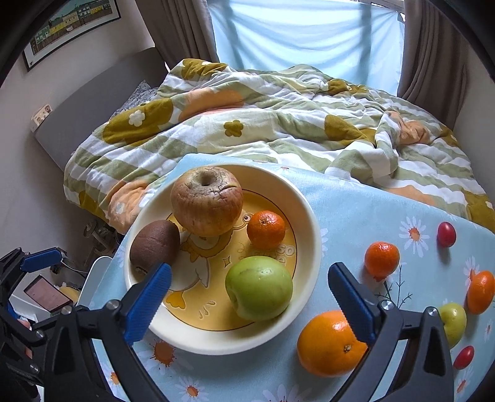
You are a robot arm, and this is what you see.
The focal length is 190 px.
Estimate the wrinkled brown apple located at x=207, y=198's real width, not how big it looks in the image.
Roughly 0.067m.
Work out which of the large green apple located at x=258, y=284 and the wrinkled brown apple located at x=207, y=198 is closer to the camera.
The large green apple.
Along the viewing direction, how far away is the plate located at x=196, y=318?
Roughly 0.158m.
